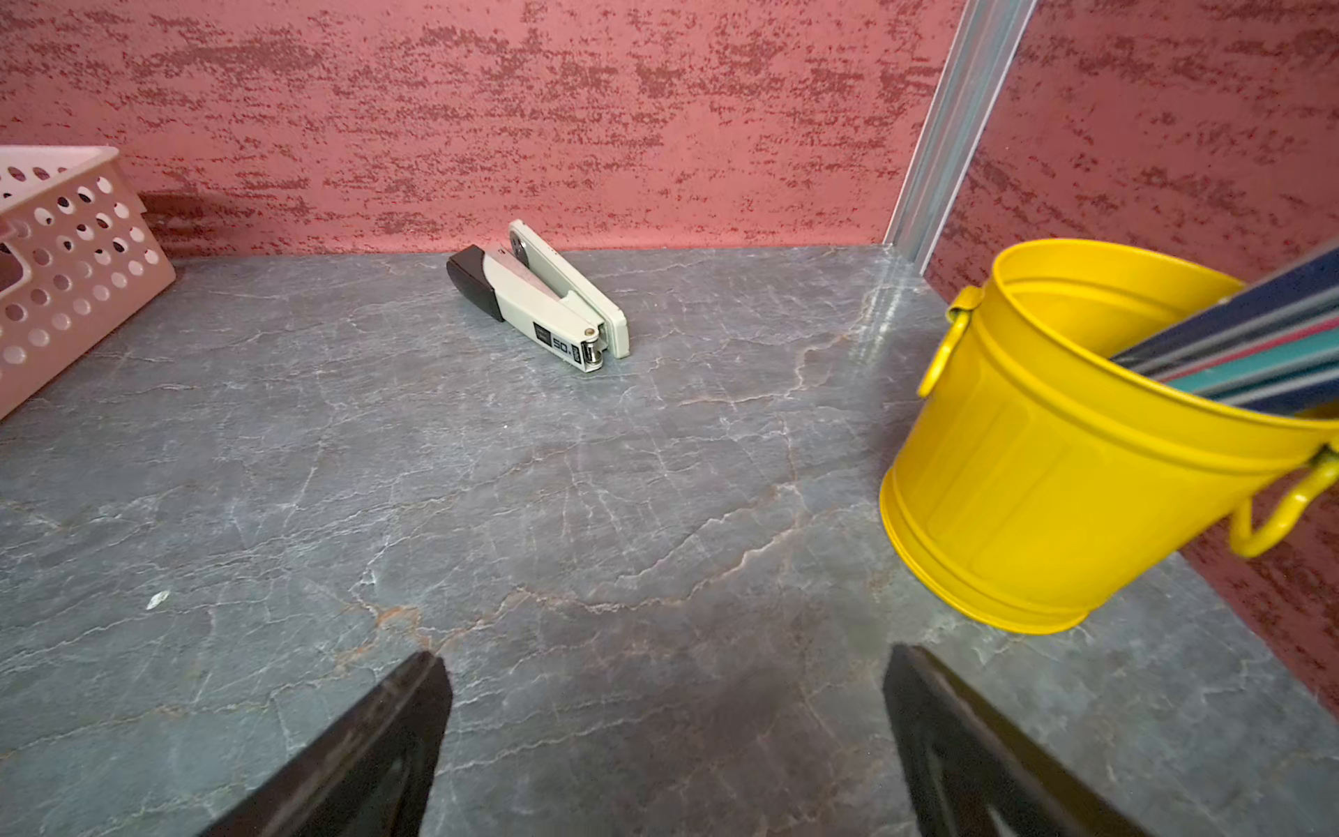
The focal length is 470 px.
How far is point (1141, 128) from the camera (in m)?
0.27
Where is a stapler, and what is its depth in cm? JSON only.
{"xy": [532, 291], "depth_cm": 30.6}
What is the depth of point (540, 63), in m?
0.35
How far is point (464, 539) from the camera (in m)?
0.21
